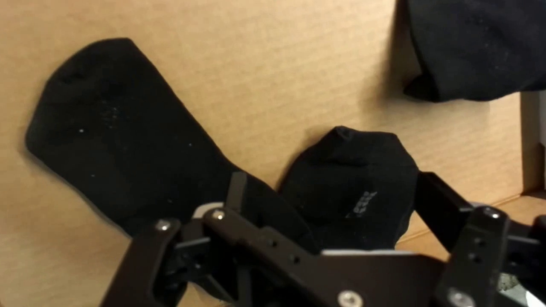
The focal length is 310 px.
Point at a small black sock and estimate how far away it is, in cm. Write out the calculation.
Pixel: (358, 170)
Endpoints: (310, 228), (408, 153)
Size in the image = √((408 - 310)² + (228 - 153)²) = 123 px
Real size ≈ 8.1 cm
Depth = focal length × real size / size in the image = 310 × 8.1 / 123 = 20.4 cm
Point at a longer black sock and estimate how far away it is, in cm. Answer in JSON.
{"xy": [136, 145], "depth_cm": 17.7}
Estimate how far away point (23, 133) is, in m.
0.17
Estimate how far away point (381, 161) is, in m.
0.20
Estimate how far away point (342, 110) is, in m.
0.20
